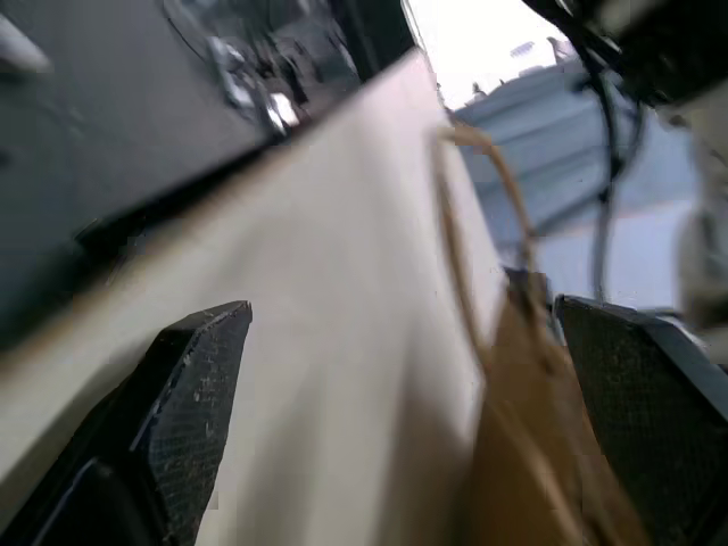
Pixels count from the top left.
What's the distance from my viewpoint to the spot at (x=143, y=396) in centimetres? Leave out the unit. 6.2
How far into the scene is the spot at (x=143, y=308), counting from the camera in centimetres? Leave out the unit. 9.4
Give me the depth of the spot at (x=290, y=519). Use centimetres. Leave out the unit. 11.6
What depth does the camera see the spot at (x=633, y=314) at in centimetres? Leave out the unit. 8.2
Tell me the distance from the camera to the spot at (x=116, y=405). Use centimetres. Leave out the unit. 6.1
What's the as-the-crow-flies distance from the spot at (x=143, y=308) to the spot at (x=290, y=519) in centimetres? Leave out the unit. 6.7
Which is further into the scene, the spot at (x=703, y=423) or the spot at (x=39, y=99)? spot at (x=39, y=99)
